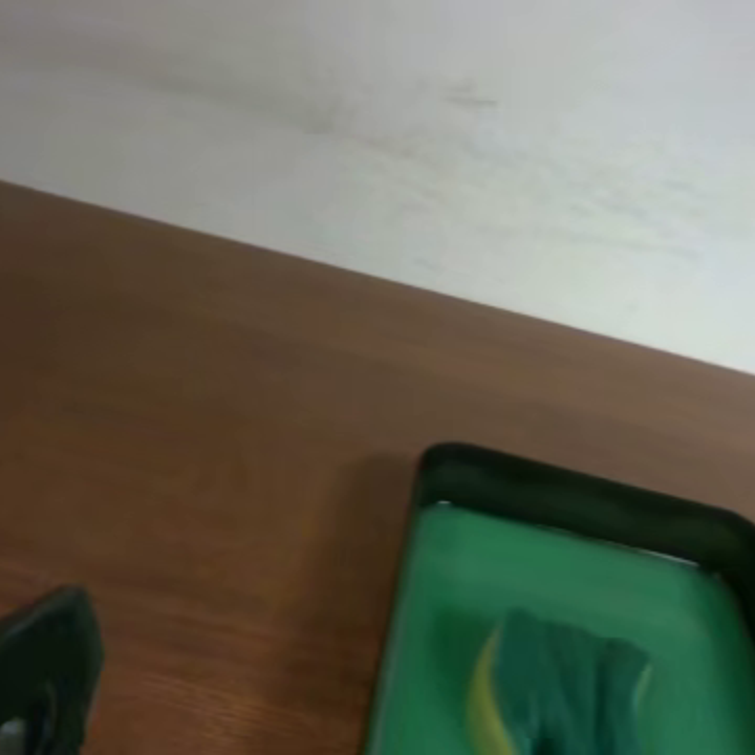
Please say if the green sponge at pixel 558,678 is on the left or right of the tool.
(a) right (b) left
(a) right
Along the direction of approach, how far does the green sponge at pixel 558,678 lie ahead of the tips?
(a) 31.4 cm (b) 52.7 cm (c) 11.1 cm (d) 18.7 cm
(c) 11.1 cm
